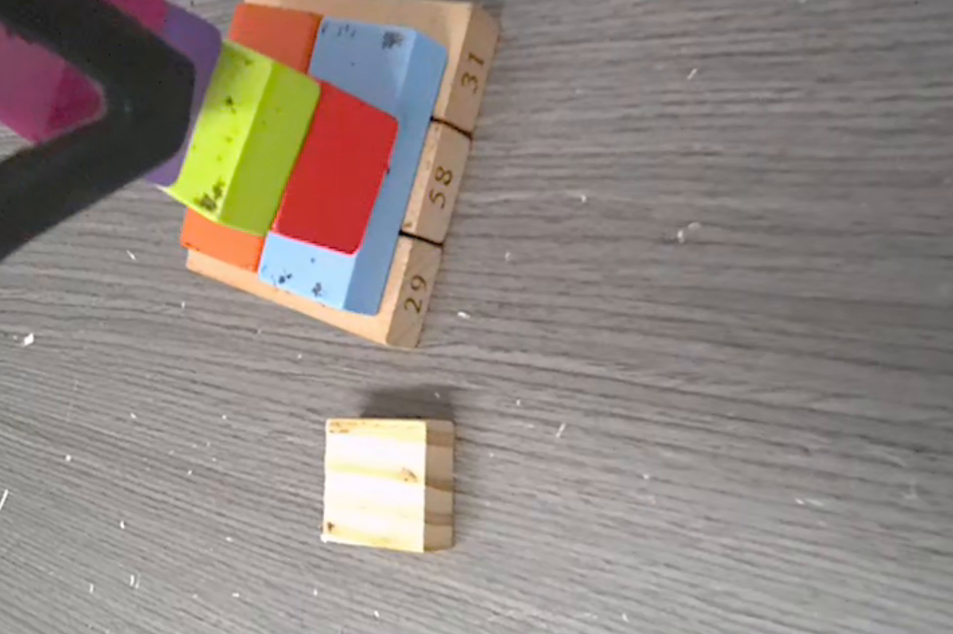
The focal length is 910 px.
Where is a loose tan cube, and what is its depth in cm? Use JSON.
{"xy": [387, 485], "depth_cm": 21.6}
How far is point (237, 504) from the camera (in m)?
0.27
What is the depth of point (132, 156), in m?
0.14
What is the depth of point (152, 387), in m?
0.29
